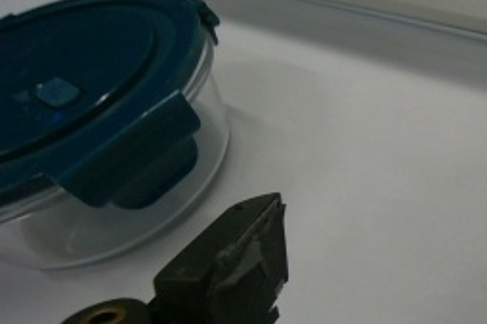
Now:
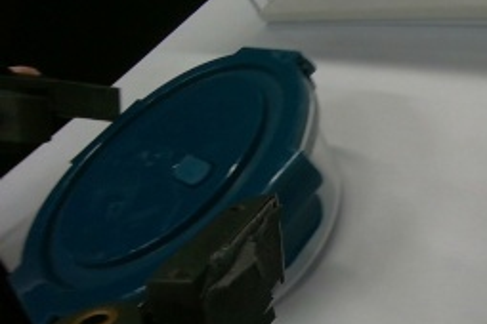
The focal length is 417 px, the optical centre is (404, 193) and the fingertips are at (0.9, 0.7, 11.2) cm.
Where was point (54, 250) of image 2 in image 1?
out of view
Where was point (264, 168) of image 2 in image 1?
[139, 102]
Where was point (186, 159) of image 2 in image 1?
[53, 80]
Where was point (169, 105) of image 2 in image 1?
[47, 26]
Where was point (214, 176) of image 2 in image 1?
[82, 102]
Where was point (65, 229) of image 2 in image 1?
out of view
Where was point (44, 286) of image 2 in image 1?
out of view
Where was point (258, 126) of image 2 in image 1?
[142, 63]
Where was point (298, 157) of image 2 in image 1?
[177, 96]
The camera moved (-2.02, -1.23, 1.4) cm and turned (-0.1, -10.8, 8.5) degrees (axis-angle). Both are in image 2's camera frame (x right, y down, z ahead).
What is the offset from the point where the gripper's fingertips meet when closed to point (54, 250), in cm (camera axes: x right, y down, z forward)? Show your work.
Match in image 1: out of view, so can't triangulate
Depth ≈ 18.0 cm
Right of the camera ≈ -15.3 cm
Down from the camera ≈ 2.5 cm
From the fingertips = (right, down, depth) − fingertips = (-15.3, 2.5, 18.0) − (0.9, 0.7, 11.2) = (-16.2, 1.8, 6.8) cm
Between the fingers? no
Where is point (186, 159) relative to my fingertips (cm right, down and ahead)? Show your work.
Match in image 1: (53, 80)
Lens distortion: small
Corrected for the turn = (53, 80) rotated by (0.1, 10.8, -8.5) degrees = (159, 135)
Disparity in x = 159 − 186 = -27 px
Pixels from centre = 159 − 404 = -245 px
Depth = (focal length × move right − pixels from centre × move ahead) / disparity = (417 × (-2.02) − (-245) × 1.4) / (-27) = (-842.34 − (-343)) / (-27) = -499.34 / (-27) = 18.5 cm
Right of the camera ≈ -9.8 cm
Down from the camera ≈ -1.6 cm
From the fingertips = (right, down, depth) − fingertips = (-9.8, -1.6, 18.5) − (0.9, 0.7, 11.2) = (-10.7, -2.3, 7.3) cm
Between the fingers? no
